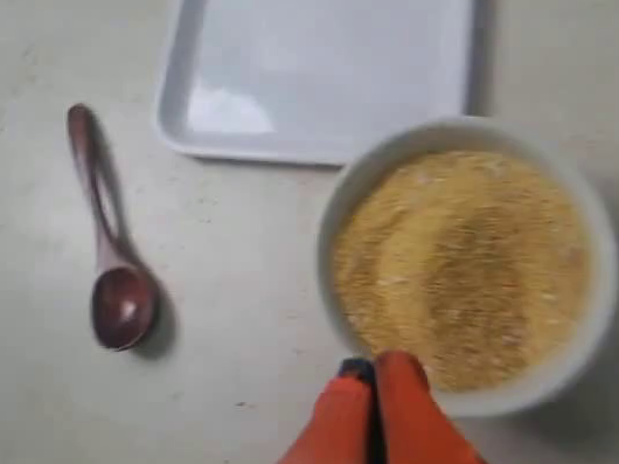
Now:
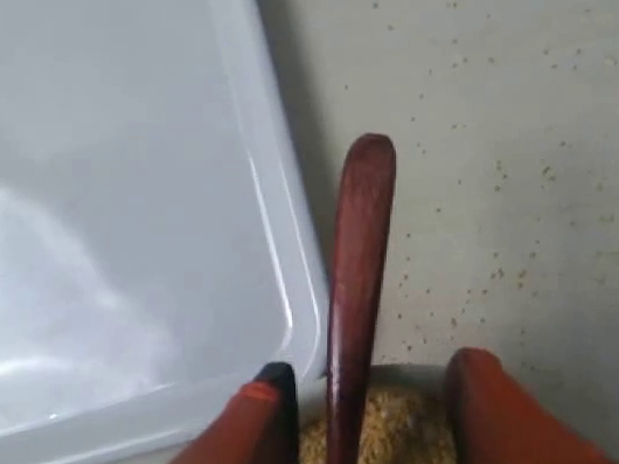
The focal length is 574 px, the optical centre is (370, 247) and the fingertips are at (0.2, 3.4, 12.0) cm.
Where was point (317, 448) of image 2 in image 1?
[442, 163]
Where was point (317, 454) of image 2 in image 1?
[441, 166]
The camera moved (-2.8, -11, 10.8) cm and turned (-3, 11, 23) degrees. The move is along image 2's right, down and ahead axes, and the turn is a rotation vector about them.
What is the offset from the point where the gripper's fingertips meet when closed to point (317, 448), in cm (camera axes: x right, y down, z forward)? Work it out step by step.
In image 1: (442, 163)
Lens distortion: small
With the camera's turn undone = (442, 163) rotated by (3, -11, -23) degrees = (289, 133)
Disparity in y = 133 - 448 = -315 px
Pixels from centre = 133 - 247 = -114 px
Depth = (focal length * move down - pixels from centre * move ahead) / disparity = (574 * (-11) - (-114) * 10.8) / (-315) = (-6314 - (-1231.2)) / (-315) = -5082.8 / (-315) = 16.1 cm
Right of the camera = (x - centre x) * depth / focal length = (317 - 370) * 16.1 / 574 = -1.5 cm
Down from the camera = (y - centre y) * depth / focal length = (448 - 247) * 16.1 / 574 = 5.6 cm
Offset = (right, down, depth) - fingertips = (-1.5, 5.6, 16.1) - (0.2, 3.4, 12.0) = (-1.7, 2.2, 4.1) cm
Between the fingers? no
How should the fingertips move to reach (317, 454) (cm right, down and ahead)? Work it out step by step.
In image 1: (441, 166)
Lens distortion: small
With the camera's turn undone = (441, 166) rotated by (3, -11, -23) degrees = (290, 136)
Disparity in y = 136 - 454 = -318 px
Pixels from centre = 136 - 247 = -111 px
Depth = (focal length * move down - pixels from centre * move ahead) / disparity = (574 * (-11) - (-111) * 10.8) / (-318) = (-6314 - (-1198.8)) / (-318) = -5115.2 / (-318) = 16.1 cm
Right of the camera = (x - centre x) * depth / focal length = (317 - 370) * 16.1 / 574 = -1.5 cm
Down from the camera = (y - centre y) * depth / focal length = (454 - 247) * 16.1 / 574 = 5.8 cm
Offset = (right, down, depth) - fingertips = (-1.5, 5.8, 16.1) - (0.2, 3.4, 12.0) = (-1.7, 2.4, 4.1) cm
Between the fingers? no
